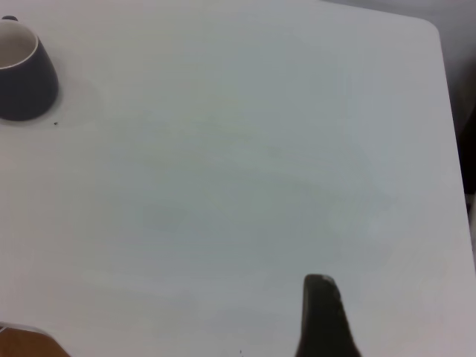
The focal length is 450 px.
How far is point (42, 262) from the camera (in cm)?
46.7
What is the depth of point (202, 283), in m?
0.472
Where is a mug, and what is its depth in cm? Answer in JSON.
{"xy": [28, 78], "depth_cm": 49.6}
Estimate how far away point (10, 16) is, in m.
0.616
